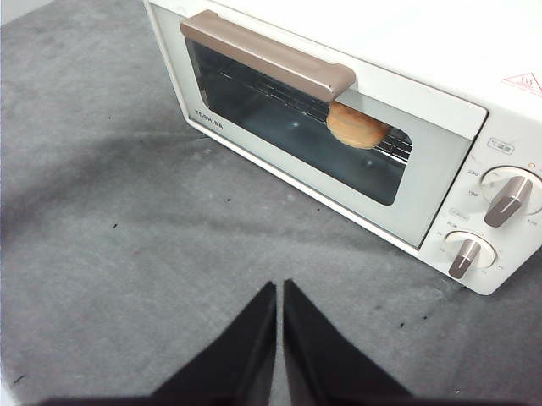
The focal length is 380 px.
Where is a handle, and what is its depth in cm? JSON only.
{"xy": [318, 78], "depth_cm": 23.2}
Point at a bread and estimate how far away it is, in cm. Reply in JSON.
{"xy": [352, 127], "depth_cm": 31.2}
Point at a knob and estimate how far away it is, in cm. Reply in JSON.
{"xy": [469, 251], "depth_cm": 27.2}
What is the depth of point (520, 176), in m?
0.21
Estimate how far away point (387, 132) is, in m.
0.30
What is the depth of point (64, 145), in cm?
48.3
